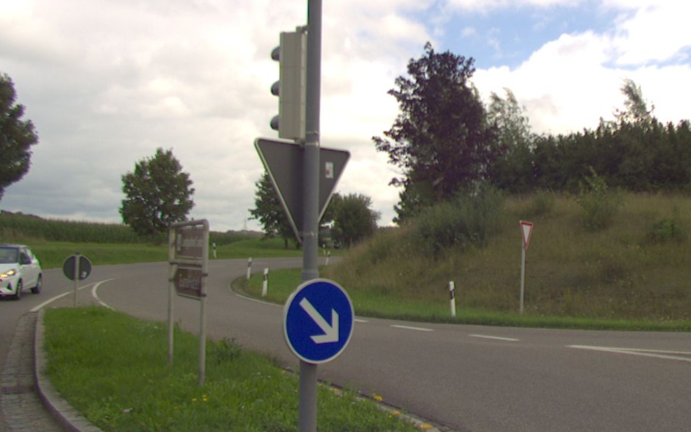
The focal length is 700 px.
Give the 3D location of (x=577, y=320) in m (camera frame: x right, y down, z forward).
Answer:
(6.92, 3.00, 19.93)

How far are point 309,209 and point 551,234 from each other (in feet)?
160

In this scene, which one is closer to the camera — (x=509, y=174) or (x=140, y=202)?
(x=509, y=174)

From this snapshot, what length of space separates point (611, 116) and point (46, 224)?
171 feet

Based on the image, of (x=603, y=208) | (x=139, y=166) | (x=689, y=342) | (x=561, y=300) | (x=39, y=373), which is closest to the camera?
(x=39, y=373)

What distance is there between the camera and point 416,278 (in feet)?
86.4

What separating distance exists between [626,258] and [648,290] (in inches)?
80.6

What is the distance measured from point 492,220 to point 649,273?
6.99 meters

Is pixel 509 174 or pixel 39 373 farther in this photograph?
pixel 509 174

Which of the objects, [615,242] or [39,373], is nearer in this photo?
[39,373]

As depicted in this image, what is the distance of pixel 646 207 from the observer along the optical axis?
2701 centimetres

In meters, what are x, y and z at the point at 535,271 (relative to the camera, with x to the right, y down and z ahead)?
(6.61, 1.85, 23.52)

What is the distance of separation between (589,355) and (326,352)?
432cm

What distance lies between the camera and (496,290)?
23.1 meters

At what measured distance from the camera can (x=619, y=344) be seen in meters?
12.8

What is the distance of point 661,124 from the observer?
1382 inches

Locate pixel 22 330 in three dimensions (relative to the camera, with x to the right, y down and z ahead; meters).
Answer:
(-6.10, 2.16, 14.39)

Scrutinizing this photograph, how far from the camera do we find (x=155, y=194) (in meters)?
59.9

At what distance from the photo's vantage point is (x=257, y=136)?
5127mm

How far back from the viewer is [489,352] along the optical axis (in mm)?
11564

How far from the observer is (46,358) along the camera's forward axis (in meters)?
9.77

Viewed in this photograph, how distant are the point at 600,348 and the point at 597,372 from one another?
122 inches

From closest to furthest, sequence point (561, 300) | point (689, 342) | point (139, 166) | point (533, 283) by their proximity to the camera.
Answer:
1. point (689, 342)
2. point (561, 300)
3. point (533, 283)
4. point (139, 166)
